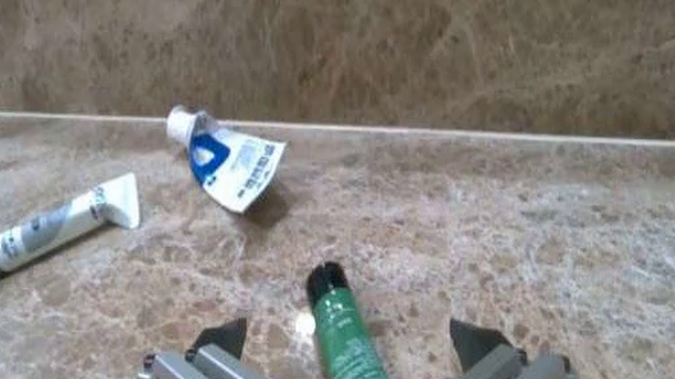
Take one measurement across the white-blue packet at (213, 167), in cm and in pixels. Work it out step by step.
Actual size: about 5.4 cm
Edges: (204, 191), (228, 128)
Size in the image = sqrt((228 - 204)^2 + (191 - 128)^2) = 67 px
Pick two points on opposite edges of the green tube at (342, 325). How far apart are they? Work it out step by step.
Actual size: about 2.5 cm
Edges: (315, 338), (361, 318)
Size in the image = sqrt((361 - 315)^2 + (338 - 318)^2) = 50 px
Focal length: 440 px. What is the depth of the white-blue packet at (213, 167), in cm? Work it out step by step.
Distance from the camera = focal length * actual size / size in the image = 440 * 5.4 / 67 = 35.5 cm
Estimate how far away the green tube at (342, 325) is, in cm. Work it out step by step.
Distance from the camera = focal length * actual size / size in the image = 440 * 2.5 / 50 = 22.0 cm
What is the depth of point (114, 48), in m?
0.436
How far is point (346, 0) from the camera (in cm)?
34.6
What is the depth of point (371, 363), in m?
0.202
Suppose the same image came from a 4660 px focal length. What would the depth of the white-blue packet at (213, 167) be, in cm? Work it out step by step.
Distance from the camera = focal length * actual size / size in the image = 4660 * 5.4 / 67 = 375.6 cm
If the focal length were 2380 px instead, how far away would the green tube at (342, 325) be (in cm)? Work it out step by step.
Distance from the camera = focal length * actual size / size in the image = 2380 * 2.5 / 50 = 119.0 cm
